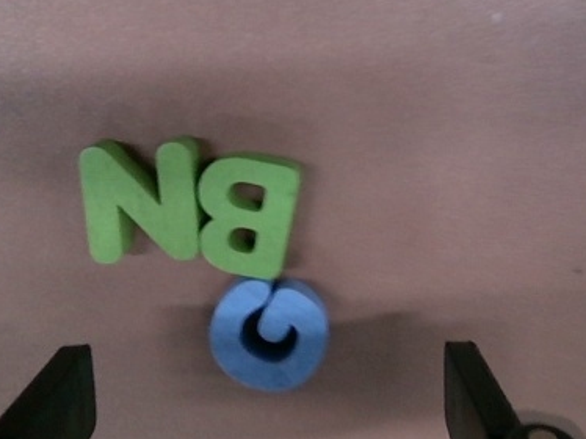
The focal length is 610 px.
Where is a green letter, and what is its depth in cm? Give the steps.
Location: (259, 257)
Opposite edges: (234, 272), (254, 155)
Size in pixels = sqrt((254 - 234)^2 + (272 - 155)^2) = 119 px
Actual size: about 3.2 cm
Depth = focal length * actual size / size in pixels = 610 * 3.2 / 119 = 16.4 cm
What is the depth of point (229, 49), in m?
0.157
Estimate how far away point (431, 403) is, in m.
0.172
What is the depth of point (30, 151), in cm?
16.3
